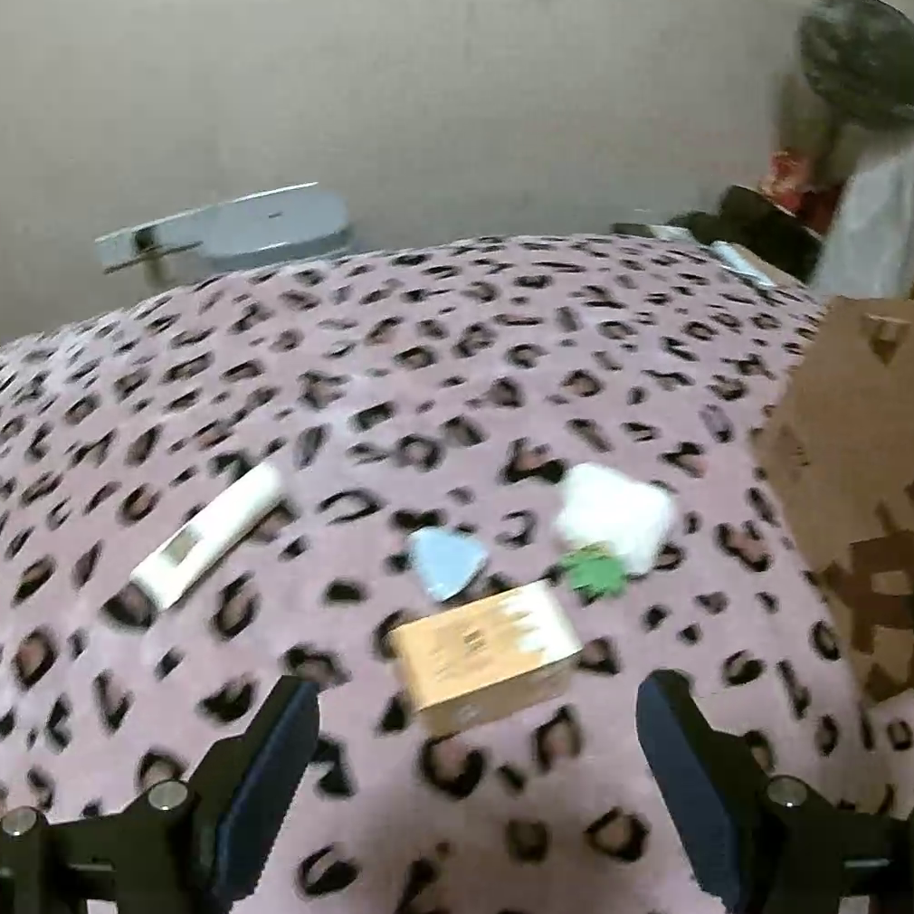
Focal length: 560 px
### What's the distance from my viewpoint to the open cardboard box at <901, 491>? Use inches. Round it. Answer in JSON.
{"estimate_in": 10}

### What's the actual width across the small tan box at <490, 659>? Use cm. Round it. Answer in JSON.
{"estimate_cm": 9}

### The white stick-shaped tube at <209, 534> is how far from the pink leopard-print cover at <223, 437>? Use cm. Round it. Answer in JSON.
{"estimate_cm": 11}

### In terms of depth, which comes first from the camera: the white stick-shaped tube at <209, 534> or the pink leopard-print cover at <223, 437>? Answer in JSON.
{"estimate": "white stick-shaped tube"}

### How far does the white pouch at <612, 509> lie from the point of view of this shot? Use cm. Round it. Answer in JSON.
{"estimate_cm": 33}

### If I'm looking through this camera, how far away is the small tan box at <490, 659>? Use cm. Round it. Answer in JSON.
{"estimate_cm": 25}

